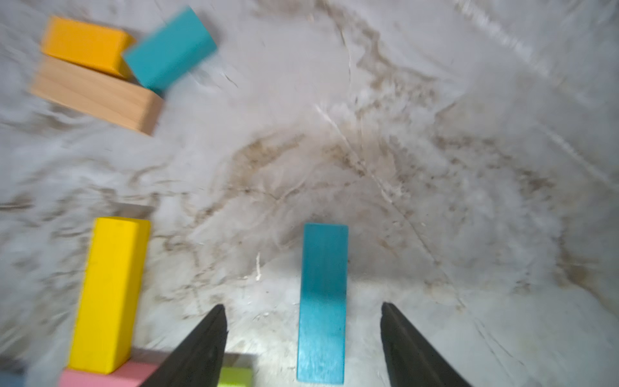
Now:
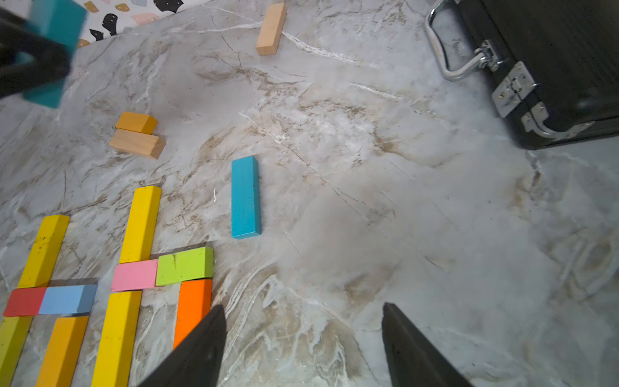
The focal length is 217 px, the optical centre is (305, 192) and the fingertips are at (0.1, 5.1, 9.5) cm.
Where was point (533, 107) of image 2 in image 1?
out of view
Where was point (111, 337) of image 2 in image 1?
out of view
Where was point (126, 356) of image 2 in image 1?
out of view
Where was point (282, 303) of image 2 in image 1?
out of view
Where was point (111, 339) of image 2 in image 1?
out of view
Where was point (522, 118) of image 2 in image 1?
out of view
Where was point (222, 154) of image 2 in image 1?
[277, 187]
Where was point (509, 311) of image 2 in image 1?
out of view
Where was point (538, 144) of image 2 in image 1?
out of view
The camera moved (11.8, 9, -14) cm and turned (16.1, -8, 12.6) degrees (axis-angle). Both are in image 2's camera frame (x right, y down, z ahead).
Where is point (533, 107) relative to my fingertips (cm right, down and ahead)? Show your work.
Same point in image 1: out of view, so can't triangulate
Depth by eye ≈ 18.3 cm
Right of the camera ≈ 19.3 cm
Down from the camera ≈ -6.6 cm
From the fingertips = (right, down, depth) - fingertips = (19.3, -6.6, 18.3) - (0.1, 5.1, 9.5) = (19.2, -11.7, 8.8) cm
Between the fingers? no
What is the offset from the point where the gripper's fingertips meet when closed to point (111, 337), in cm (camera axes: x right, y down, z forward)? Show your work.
Same point in image 1: out of view, so can't triangulate
Depth by eye ≈ 22.6 cm
Right of the camera ≈ -20.2 cm
Down from the camera ≈ 14.1 cm
From the fingertips = (right, down, depth) - fingertips = (-20.2, 14.1, 22.6) - (0.1, 5.1, 9.5) = (-20.3, 9.0, 13.1) cm
Between the fingers? no
